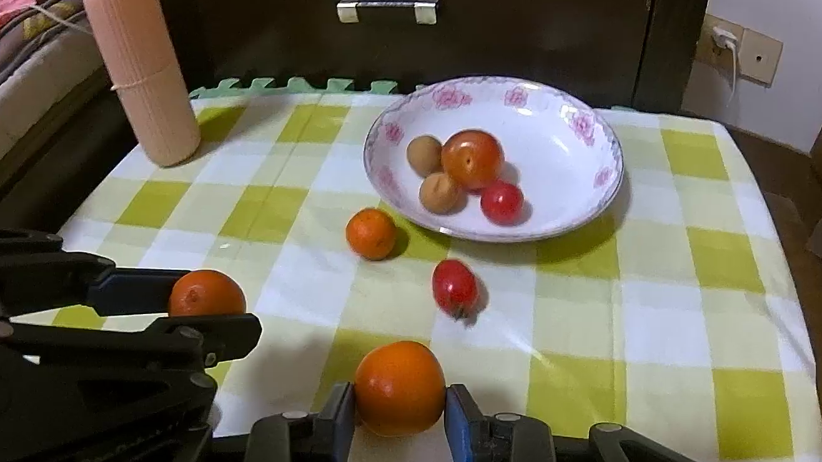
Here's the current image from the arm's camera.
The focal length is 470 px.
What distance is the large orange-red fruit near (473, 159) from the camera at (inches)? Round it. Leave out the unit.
11

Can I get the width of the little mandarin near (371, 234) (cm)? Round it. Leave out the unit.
3

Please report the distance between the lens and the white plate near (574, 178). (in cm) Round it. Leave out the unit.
31

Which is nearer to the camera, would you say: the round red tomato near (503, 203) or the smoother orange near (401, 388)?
smoother orange

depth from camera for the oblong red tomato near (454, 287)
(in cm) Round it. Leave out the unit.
26

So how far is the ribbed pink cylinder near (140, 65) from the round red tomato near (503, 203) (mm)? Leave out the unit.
295

